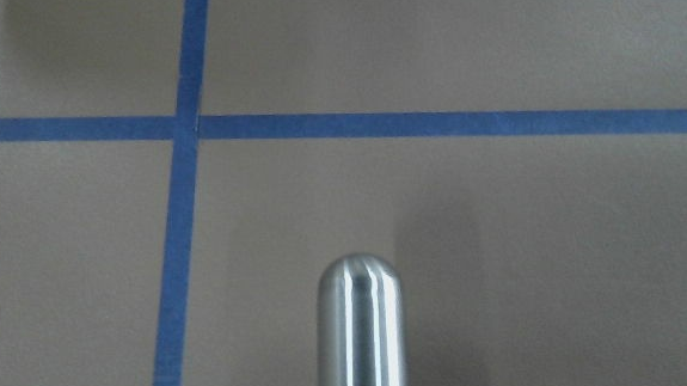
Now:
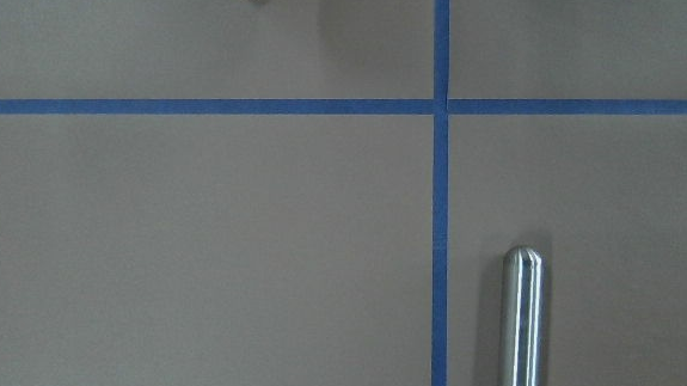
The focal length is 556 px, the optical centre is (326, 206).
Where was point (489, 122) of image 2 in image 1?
[269, 152]
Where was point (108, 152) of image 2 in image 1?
out of view
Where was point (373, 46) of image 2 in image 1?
[85, 36]
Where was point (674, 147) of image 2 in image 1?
[601, 191]
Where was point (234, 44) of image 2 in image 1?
out of view
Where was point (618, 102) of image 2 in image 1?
[492, 115]
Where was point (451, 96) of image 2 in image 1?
[206, 110]
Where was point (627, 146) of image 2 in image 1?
[515, 190]
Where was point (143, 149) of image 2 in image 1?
out of view
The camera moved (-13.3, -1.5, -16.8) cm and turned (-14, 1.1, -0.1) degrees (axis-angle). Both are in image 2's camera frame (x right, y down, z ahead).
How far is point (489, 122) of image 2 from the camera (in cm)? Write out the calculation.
In image 1: (269, 152)
Lens distortion: small
With the camera's turn undone = (269, 152) rotated by (14, -1.1, 0.1) degrees = (255, 8)
Parallax in x = 255 - 489 = -234 px
Pixels from centre = 255 - 326 = -71 px
Depth = (focal length * move right - pixels from centre * move ahead) / parallax = (556 * (-13.3) - (-71) * (-16.8)) / (-234) = (-7394.8 - 1192.8) / (-234) = -8587.6 / (-234) = 36.7 cm
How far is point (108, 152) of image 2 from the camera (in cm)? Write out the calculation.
In image 1: out of view, so can't triangulate
Depth by eye: about 37.4 cm
